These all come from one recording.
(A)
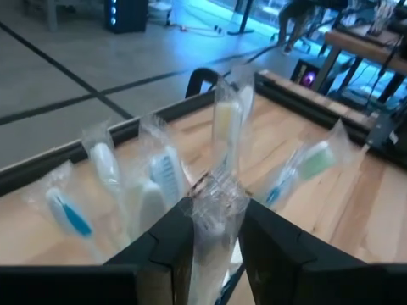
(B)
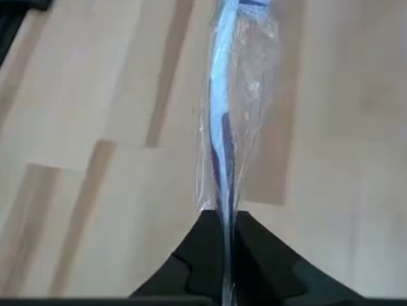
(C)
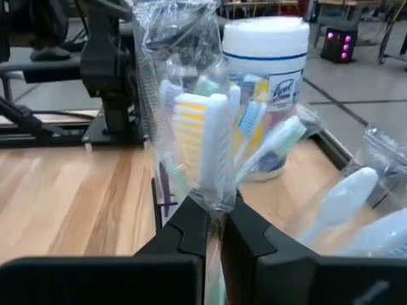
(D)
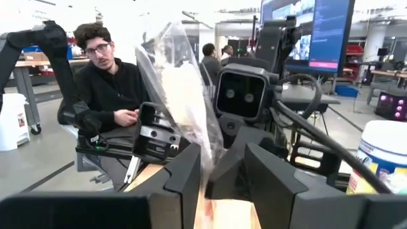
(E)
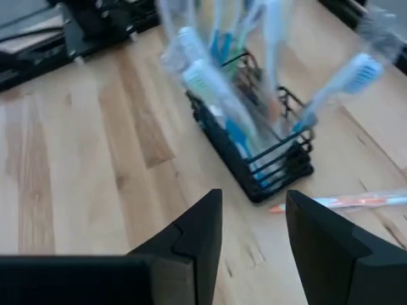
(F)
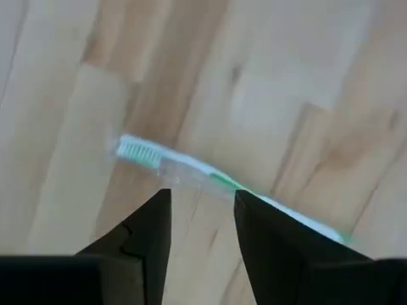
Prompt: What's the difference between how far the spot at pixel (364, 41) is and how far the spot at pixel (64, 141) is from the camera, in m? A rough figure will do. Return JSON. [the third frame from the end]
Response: {"estimate_m": 2.1}

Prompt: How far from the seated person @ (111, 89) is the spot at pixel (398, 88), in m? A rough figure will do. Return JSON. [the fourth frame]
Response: {"estimate_m": 5.5}

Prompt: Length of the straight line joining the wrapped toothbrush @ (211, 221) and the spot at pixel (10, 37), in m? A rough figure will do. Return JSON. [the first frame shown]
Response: {"estimate_m": 3.5}

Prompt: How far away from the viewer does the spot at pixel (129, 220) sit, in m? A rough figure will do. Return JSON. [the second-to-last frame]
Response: {"estimate_m": 0.3}

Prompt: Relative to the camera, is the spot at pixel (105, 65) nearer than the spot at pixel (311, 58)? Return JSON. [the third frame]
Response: {"estimate": true}

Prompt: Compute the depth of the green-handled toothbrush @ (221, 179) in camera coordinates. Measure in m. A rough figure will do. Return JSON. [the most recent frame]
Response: {"estimate_m": 0.2}

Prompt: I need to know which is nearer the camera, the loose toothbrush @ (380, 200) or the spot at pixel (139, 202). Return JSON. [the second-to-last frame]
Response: {"estimate": "loose toothbrush @ (380, 200)"}

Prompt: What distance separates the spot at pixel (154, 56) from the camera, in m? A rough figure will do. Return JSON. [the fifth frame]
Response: {"estimate_m": 0.5}

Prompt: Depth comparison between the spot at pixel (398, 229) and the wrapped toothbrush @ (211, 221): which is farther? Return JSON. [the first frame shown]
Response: {"estimate": "spot at pixel (398, 229)"}

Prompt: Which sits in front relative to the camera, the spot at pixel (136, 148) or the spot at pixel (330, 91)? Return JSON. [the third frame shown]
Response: {"estimate": "spot at pixel (136, 148)"}

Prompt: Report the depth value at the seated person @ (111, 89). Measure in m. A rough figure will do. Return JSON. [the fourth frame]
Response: {"estimate_m": 1.3}

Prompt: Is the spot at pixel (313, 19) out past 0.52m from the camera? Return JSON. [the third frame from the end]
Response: {"estimate": true}

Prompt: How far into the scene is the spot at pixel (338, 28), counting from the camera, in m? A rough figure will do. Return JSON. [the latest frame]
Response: {"estimate_m": 0.2}

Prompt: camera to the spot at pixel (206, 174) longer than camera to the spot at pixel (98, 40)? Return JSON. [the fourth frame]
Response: {"estimate": false}

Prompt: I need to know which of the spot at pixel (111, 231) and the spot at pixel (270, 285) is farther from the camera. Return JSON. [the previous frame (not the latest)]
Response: {"estimate": "spot at pixel (111, 231)"}

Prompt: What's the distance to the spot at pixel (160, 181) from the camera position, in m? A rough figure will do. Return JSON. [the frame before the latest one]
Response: {"estimate_m": 0.3}

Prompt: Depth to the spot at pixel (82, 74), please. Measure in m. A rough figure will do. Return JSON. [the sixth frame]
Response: {"estimate_m": 0.2}

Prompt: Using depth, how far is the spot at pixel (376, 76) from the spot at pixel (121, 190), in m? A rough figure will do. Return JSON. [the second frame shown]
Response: {"estimate_m": 0.2}

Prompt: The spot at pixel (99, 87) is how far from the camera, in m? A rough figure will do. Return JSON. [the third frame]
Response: {"estimate_m": 0.4}

